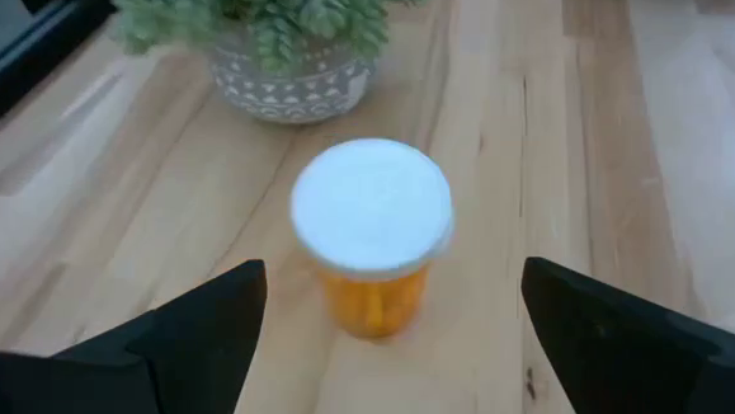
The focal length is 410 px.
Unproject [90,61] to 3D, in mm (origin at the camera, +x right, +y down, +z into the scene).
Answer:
(-182, -96, 265)

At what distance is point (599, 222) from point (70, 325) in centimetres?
23.1

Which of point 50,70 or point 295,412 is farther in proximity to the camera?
point 50,70

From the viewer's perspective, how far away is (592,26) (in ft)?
0.89

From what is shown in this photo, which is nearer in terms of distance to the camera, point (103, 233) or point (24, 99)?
point (103, 233)

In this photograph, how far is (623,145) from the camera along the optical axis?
0.694 feet

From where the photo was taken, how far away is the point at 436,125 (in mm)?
223

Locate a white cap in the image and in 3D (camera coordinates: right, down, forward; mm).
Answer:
[372, 233], at (1, 7, 109)

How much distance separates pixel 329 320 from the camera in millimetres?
164

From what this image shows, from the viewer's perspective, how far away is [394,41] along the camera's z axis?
0.27 m

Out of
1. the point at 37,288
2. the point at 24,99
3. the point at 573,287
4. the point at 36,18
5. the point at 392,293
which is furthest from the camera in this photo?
the point at 36,18

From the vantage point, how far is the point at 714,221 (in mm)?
185

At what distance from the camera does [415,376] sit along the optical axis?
0.15 m

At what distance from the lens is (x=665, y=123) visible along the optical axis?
0.719 ft

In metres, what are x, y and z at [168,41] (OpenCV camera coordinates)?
(-0.079, -0.065, 0.159)

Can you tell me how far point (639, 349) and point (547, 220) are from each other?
0.13 metres

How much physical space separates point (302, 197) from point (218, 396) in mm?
54

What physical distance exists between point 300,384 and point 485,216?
0.351 ft
